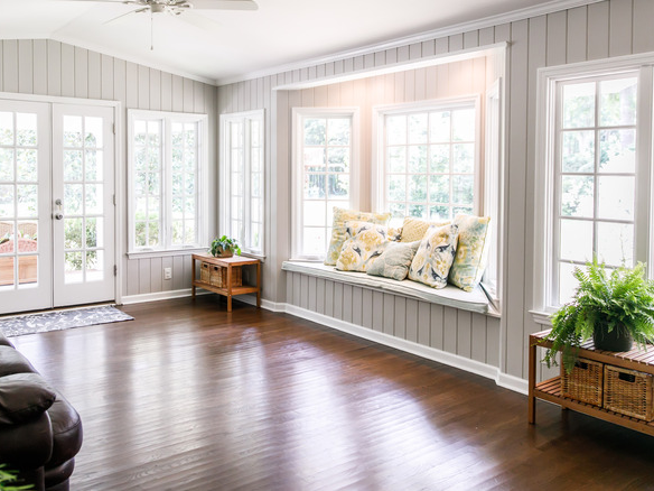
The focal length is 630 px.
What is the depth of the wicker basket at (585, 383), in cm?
331.8
